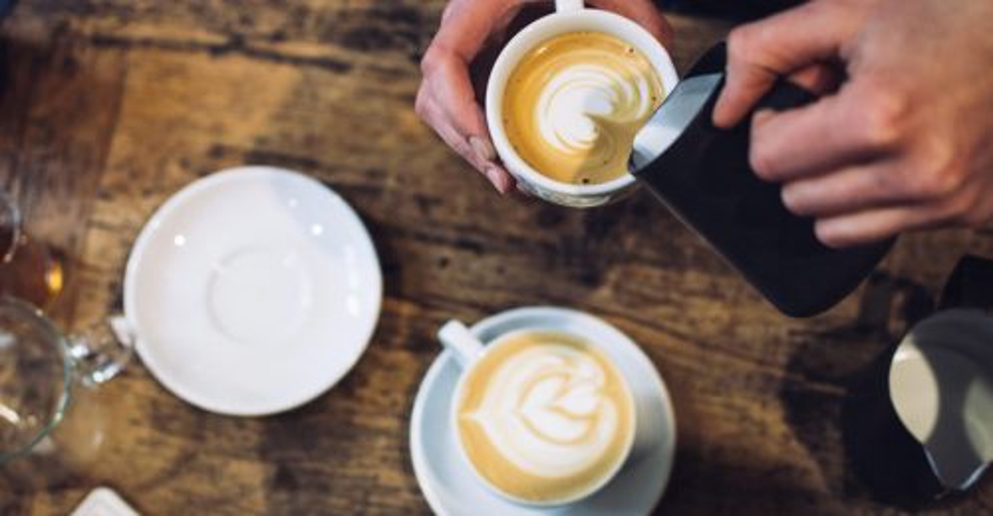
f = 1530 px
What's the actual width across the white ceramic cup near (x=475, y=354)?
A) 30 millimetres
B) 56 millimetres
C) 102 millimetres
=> C
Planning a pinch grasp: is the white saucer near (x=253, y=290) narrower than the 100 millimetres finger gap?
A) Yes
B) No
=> B
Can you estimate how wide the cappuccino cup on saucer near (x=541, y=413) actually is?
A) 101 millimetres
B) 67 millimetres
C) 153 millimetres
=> A
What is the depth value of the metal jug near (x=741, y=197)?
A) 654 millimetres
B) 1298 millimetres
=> A
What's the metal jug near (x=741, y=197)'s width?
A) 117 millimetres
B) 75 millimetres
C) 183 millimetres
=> B
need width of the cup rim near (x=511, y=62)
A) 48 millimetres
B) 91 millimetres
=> B
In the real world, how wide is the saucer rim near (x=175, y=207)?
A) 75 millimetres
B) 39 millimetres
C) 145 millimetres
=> C
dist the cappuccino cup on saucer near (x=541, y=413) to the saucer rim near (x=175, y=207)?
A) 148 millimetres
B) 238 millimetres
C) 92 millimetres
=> B
